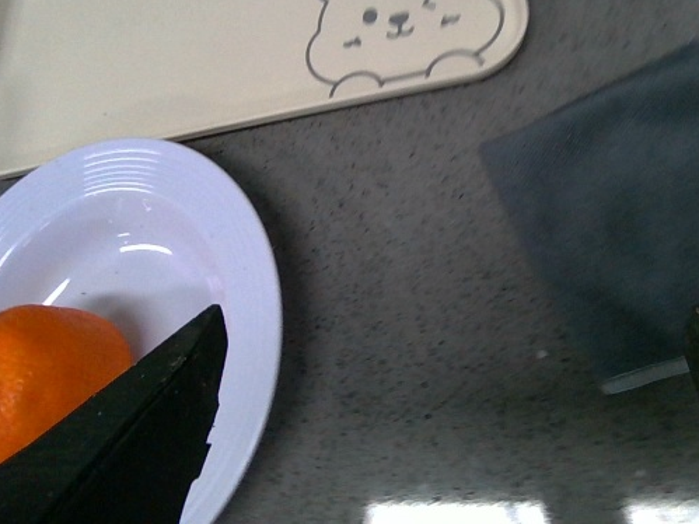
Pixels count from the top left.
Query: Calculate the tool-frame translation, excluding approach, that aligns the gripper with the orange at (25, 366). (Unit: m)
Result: 0.163 meters to the left; 0.107 meters down.
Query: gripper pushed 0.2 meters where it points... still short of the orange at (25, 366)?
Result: Nope.
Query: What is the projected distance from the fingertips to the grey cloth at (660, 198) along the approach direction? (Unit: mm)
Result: 132 millimeters.
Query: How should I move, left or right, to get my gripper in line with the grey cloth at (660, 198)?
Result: Right.
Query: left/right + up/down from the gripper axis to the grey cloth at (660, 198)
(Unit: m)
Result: 0.105 meters to the right; 0.052 meters down.
